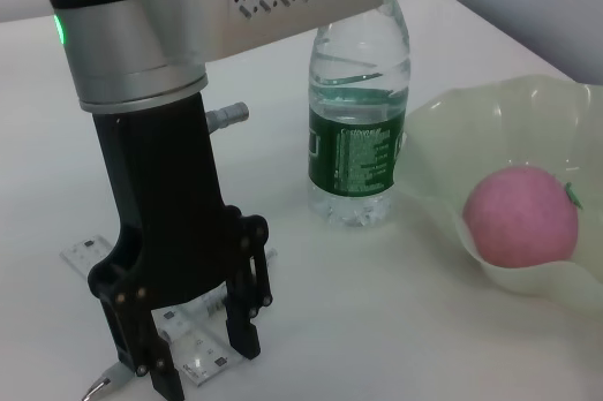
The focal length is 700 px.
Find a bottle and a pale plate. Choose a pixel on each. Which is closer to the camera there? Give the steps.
Bottle: pixel (361, 57), depth ≈ 39.4 cm
Pale plate: pixel (537, 120), depth ≈ 49.0 cm
Comparison: 39.4 < 49.0
Closer to the camera: bottle
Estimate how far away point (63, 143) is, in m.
0.563
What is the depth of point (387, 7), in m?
0.387
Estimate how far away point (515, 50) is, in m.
0.653
